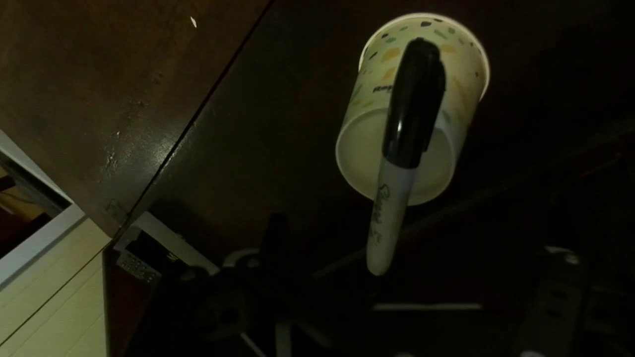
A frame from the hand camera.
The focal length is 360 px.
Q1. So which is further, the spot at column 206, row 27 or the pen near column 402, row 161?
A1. The spot at column 206, row 27

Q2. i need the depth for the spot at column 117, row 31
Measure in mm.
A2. 350 millimeters

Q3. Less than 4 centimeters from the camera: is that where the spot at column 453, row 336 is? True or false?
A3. False

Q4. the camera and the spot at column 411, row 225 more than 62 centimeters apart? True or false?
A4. False

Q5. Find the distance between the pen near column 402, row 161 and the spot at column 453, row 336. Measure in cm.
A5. 8.8 centimeters

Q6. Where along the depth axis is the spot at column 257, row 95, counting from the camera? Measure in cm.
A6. 32.7 centimeters

